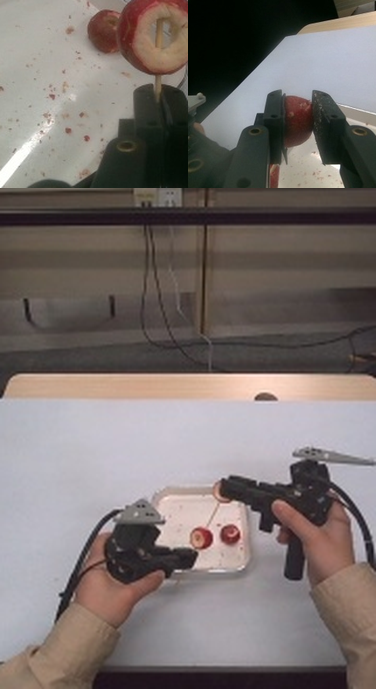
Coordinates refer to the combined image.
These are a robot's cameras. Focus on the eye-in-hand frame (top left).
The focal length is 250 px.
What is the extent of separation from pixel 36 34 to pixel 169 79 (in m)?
0.096

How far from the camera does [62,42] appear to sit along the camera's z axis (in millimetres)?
176

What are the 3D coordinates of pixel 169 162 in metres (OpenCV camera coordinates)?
(0.024, 0.022, 0.077)

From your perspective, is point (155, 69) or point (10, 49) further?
point (10, 49)

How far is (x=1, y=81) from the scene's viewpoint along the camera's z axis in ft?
0.502

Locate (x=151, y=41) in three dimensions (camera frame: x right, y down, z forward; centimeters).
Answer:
(1.9, -1.7, 8.1)

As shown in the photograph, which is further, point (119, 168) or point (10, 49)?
point (10, 49)

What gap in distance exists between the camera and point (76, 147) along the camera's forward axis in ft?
0.463

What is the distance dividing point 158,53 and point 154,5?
1.5 centimetres

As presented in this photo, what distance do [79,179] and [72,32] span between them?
0.332ft

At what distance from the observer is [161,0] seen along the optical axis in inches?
3.01

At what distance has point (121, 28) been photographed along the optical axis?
0.269 feet

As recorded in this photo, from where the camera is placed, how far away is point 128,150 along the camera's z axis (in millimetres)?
70

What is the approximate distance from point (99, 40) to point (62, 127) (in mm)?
64

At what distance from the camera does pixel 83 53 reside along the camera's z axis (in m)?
0.175

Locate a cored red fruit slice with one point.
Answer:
(159, 33)

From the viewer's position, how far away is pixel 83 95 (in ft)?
0.519

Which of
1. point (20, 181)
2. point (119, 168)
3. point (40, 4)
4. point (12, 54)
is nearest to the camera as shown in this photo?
point (119, 168)
